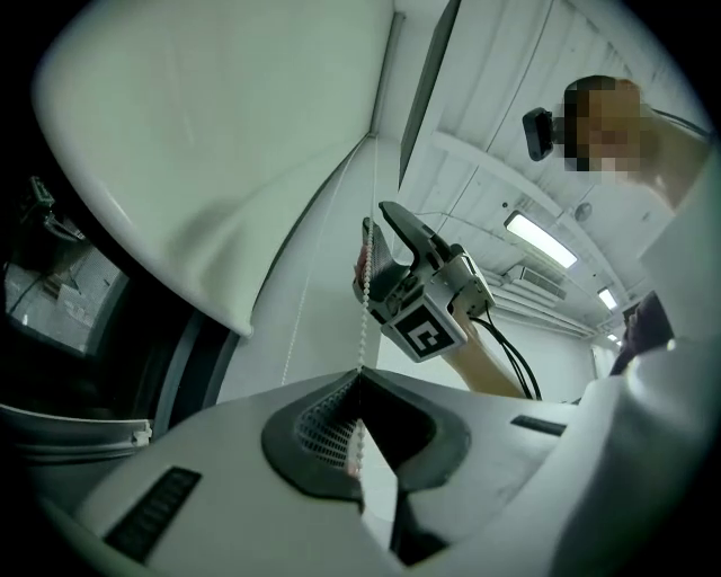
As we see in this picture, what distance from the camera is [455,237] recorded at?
5.990 ft

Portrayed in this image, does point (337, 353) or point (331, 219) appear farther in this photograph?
point (331, 219)

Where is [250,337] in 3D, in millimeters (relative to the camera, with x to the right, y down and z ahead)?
(-189, 85, 258)

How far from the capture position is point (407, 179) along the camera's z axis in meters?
1.220

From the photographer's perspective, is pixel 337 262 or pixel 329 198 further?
pixel 329 198

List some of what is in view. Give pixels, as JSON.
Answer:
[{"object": "bead chain", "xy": [363, 322]}]

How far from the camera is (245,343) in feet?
0.829

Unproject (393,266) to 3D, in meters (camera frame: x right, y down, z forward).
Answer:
(0.039, -0.025, 0.193)

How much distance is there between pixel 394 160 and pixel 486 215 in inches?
56.00

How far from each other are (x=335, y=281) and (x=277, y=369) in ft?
0.622

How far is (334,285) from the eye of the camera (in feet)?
1.075

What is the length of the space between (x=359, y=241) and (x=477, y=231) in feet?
6.358

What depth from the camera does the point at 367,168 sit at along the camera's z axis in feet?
1.981

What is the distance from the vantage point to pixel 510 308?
6.743 feet

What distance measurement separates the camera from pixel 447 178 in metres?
1.296

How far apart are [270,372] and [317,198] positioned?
1.489 ft

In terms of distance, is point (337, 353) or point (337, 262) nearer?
point (337, 353)

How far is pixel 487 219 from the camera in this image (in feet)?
4.960
